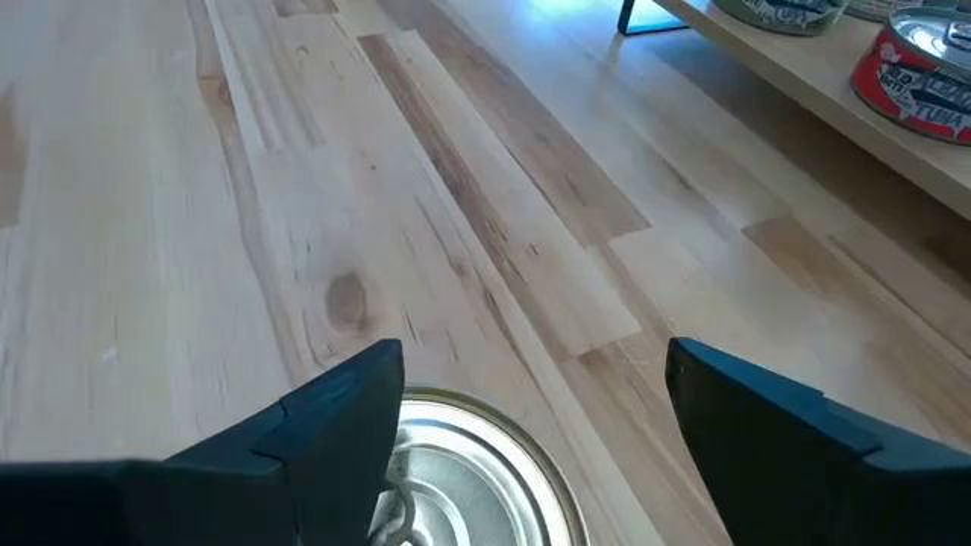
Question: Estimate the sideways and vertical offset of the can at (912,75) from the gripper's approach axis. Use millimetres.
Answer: right by 196, up by 63

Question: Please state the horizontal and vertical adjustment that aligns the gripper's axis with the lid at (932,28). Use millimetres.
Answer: right by 222, up by 87

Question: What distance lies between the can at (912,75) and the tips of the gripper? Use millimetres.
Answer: 265

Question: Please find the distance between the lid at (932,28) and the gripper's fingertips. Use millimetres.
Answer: 309

